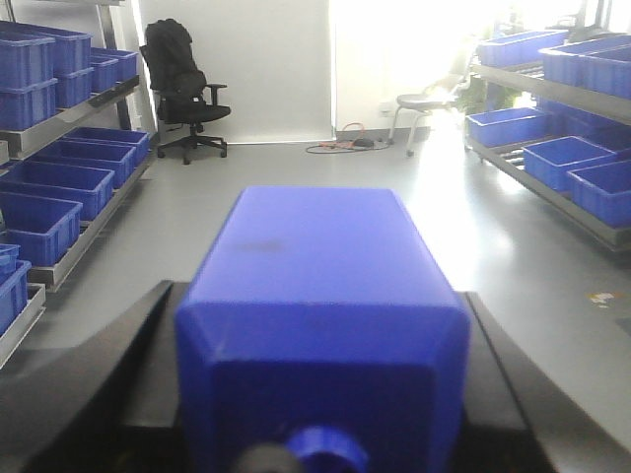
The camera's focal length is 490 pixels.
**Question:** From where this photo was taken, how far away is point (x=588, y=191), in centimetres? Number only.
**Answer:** 219.6

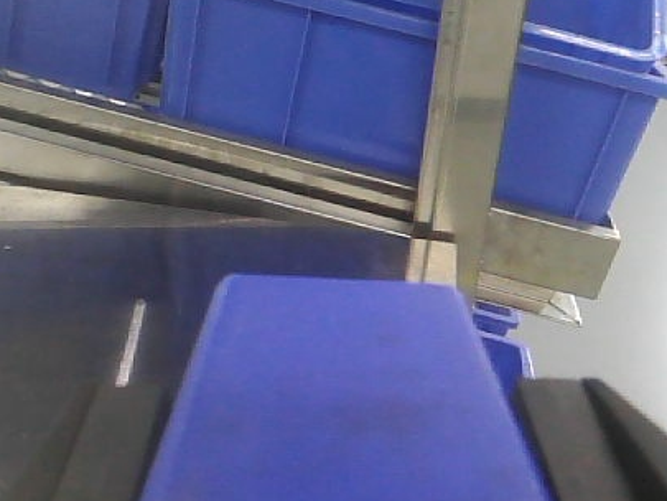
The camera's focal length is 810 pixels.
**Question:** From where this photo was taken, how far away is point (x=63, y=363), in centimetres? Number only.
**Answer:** 51.7

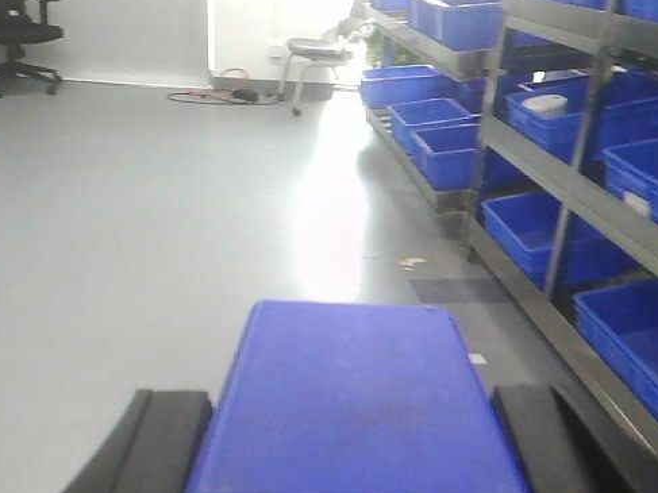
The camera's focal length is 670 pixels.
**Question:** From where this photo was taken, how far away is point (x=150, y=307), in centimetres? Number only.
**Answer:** 204.0

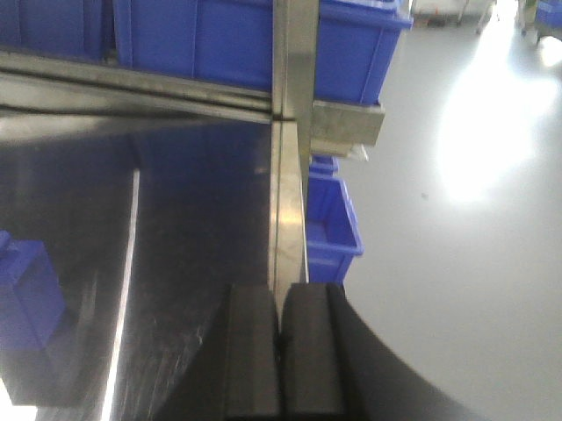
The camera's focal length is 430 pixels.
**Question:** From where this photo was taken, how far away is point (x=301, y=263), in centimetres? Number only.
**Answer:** 41.2

